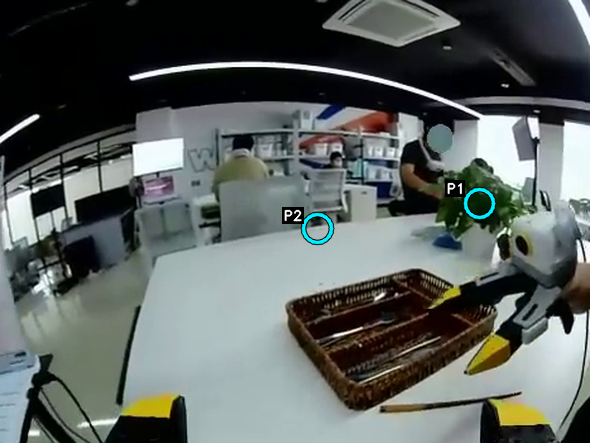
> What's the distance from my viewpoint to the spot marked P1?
The estimated depth of the spot marked P1 from the camera is 71.7 centimeters.
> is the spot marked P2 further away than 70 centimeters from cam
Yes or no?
Yes
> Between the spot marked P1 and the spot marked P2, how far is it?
The actual distance between the spot marked P2 and the spot marked P1 is close to 72.7 centimeters.
